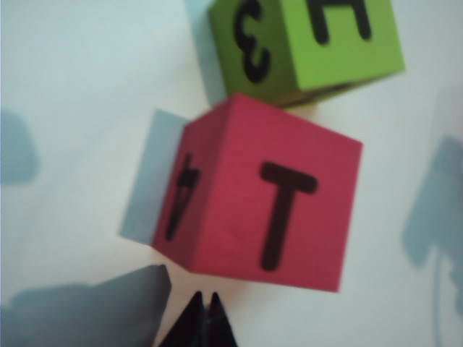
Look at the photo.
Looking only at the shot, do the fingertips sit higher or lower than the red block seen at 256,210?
The fingertips are lower in the shot.
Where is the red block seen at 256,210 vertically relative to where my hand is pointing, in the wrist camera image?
You need 26 mm up.
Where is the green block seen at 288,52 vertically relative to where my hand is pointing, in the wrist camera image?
You need 62 mm up.
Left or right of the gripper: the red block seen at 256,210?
The answer is right.
